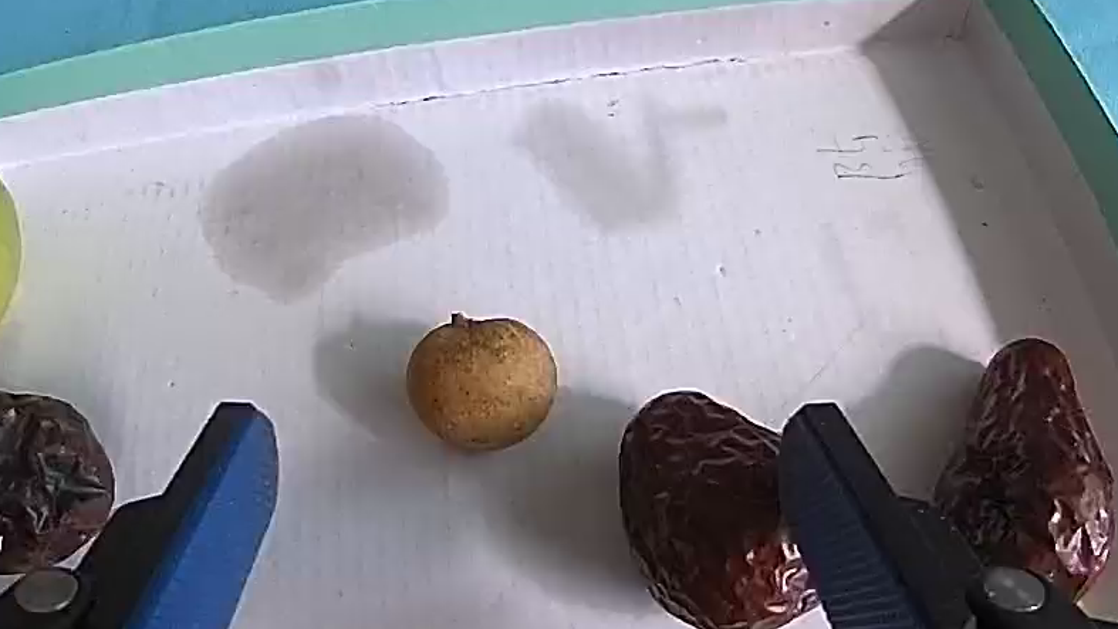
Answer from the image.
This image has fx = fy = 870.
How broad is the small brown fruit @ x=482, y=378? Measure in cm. 2.6 centimetres
